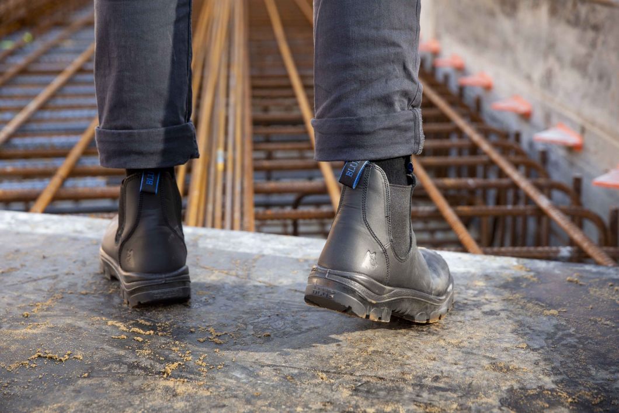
What's the depth of the black work boot near <378, 255> in this frame? -> 1.36 meters
Depth to the rolled-up jeans cuff near <369, 136>, please. -> 1.31 meters
Say how far the black work boot near <378, 255> is from the rolled-up jeans cuff near <369, 136>. -> 0.16 meters
